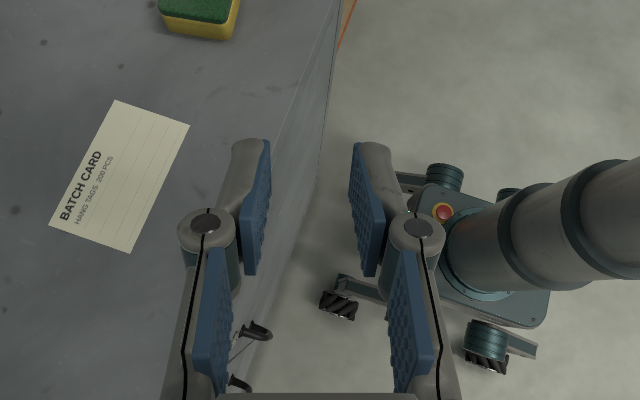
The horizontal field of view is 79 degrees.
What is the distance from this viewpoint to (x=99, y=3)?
39.1cm

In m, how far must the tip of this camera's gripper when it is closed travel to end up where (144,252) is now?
0.25

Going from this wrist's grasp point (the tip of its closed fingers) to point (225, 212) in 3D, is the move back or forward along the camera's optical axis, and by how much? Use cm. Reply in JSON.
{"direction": "back", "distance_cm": 3.1}

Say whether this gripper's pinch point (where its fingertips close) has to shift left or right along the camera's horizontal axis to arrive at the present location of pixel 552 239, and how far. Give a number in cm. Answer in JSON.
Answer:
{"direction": "right", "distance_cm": 29.4}

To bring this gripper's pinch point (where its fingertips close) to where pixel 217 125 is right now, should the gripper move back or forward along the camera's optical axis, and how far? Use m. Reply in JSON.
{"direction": "forward", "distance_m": 0.228}

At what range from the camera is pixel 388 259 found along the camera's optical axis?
0.11 metres

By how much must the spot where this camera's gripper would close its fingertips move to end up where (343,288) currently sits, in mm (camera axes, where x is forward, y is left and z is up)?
(818, -61, -221)

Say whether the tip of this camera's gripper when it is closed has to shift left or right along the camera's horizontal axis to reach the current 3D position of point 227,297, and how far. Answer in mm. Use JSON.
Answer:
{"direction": "left", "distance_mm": 21}

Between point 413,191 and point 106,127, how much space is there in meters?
0.76

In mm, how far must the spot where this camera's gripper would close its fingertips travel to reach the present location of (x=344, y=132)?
1190

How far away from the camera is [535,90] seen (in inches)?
54.24

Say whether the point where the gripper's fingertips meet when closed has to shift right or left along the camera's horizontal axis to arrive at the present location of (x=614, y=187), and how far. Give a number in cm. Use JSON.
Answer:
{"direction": "right", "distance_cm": 30.9}

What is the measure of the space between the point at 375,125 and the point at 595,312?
2.950ft

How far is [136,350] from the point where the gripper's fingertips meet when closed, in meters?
0.26

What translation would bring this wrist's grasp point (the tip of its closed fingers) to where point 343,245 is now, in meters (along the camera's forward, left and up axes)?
(1.072, -0.076, -0.145)

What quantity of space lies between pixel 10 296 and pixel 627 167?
58.9 cm

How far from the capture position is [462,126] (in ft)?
4.36

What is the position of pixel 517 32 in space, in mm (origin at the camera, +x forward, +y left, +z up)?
(1434, -730, 619)

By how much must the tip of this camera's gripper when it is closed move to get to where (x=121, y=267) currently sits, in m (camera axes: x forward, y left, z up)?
(0.193, 0.165, -0.060)

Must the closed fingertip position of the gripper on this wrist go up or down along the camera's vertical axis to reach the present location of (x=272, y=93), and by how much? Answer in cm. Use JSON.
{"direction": "up", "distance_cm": 10.0}
